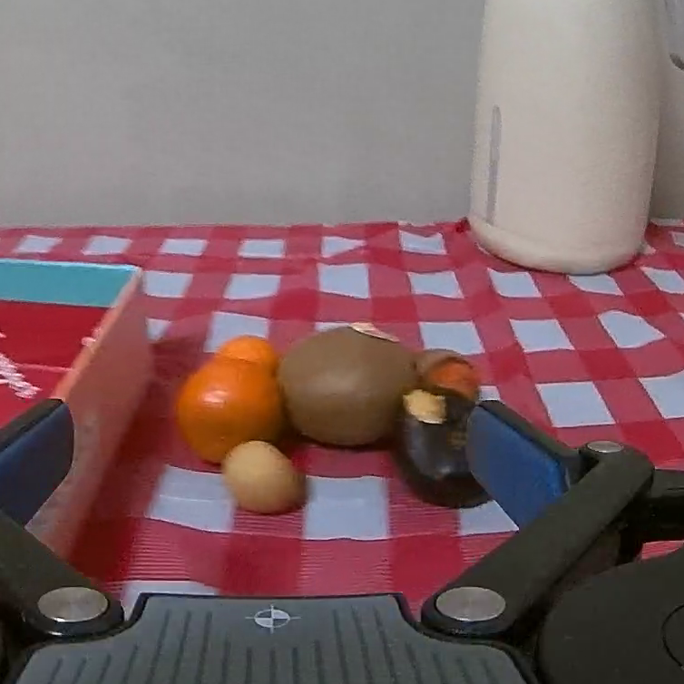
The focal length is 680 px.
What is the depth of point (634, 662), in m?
0.05
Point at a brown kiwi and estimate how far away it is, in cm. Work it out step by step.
Pixel: (345, 378)
Edges: (284, 399), (416, 373)
Size in the image = sqrt((416 - 284)^2 + (399 - 373)^2) = 135 px
Real size ≈ 5.3 cm
Depth = focal length * real size / size in the image = 680 * 5.3 / 135 = 26.7 cm
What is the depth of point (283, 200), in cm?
54.8
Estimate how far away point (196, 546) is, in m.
0.22
